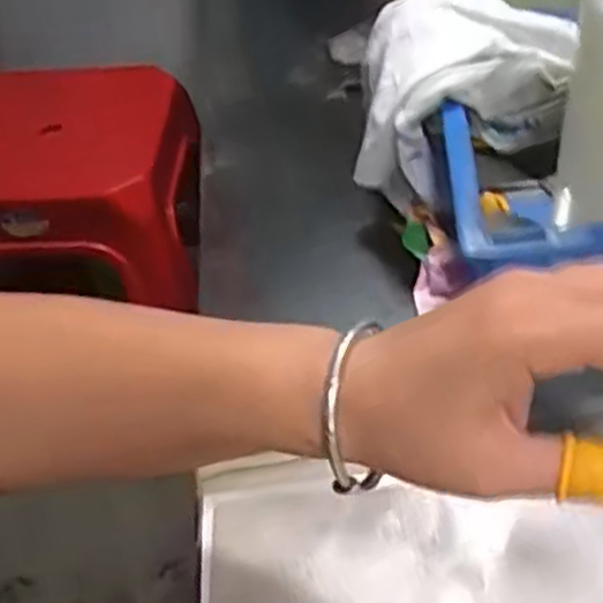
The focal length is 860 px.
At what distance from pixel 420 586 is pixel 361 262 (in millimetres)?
233

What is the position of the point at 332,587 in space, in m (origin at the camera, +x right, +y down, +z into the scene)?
(0.013, 0.119, 0.349)

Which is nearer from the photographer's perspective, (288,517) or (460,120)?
(288,517)

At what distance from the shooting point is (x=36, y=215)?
3.577 feet

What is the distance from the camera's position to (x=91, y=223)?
1118mm

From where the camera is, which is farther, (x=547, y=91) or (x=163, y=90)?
(x=163, y=90)

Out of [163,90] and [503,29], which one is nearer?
[503,29]

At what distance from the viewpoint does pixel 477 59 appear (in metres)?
0.446

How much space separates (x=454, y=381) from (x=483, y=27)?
0.285 metres

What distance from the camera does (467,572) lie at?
34.8 centimetres

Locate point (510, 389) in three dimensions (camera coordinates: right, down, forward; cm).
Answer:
(6.0, 2.5, 24.0)

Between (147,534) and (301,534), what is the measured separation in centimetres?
89.3

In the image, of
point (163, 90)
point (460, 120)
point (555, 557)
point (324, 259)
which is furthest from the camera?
point (163, 90)

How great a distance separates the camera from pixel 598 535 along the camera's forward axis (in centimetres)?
34.8

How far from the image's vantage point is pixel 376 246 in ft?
1.721

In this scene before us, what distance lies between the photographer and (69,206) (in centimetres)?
109.9

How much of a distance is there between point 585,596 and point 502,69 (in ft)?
0.873

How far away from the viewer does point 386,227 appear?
51.8 centimetres

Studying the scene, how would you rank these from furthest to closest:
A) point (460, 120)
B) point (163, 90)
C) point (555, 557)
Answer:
1. point (163, 90)
2. point (460, 120)
3. point (555, 557)

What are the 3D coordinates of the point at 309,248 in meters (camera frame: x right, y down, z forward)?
(0.006, -0.032, 0.535)

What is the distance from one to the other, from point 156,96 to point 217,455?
1004 millimetres

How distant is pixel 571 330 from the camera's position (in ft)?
0.756

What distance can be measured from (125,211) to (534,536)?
84.2 cm
